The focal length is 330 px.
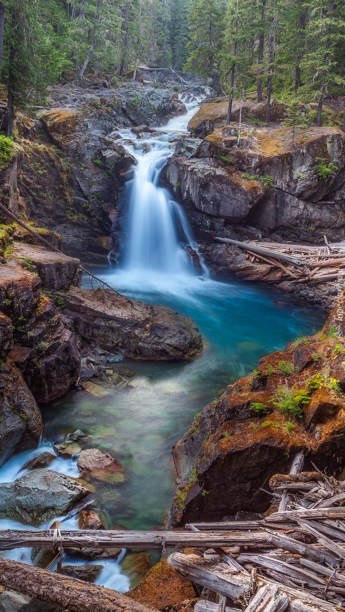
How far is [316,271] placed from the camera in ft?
57.1

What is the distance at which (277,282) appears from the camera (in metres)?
18.8

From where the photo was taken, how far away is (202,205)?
19.3m

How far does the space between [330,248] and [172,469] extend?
1607cm

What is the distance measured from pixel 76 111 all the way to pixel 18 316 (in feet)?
64.6

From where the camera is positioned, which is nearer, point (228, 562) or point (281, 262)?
point (228, 562)

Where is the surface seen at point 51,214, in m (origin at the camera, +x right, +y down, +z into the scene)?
(-7.43, -5.61, 20.42)

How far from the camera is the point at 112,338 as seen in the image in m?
11.0

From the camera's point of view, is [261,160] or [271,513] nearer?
[271,513]

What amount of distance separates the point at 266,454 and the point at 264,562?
1706mm

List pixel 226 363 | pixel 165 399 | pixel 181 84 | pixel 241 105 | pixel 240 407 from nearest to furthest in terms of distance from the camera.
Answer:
pixel 240 407 < pixel 165 399 < pixel 226 363 < pixel 241 105 < pixel 181 84

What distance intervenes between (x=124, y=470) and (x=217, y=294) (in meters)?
12.1

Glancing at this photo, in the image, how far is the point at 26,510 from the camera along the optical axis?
5.55m

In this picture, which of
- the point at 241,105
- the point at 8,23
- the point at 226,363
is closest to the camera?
the point at 226,363

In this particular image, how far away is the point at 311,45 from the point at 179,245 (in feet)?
67.3

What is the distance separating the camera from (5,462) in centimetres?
655

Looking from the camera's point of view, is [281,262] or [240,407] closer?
[240,407]

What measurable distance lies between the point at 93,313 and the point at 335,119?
21.2 meters

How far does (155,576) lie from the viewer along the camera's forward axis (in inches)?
151

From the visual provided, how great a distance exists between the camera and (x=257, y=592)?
7.71 ft

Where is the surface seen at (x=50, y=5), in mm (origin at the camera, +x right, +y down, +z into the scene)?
(-5834, -14392, 15852)

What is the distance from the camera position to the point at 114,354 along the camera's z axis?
10812mm

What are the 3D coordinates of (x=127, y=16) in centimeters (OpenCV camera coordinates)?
(-434, -2798, 3206)
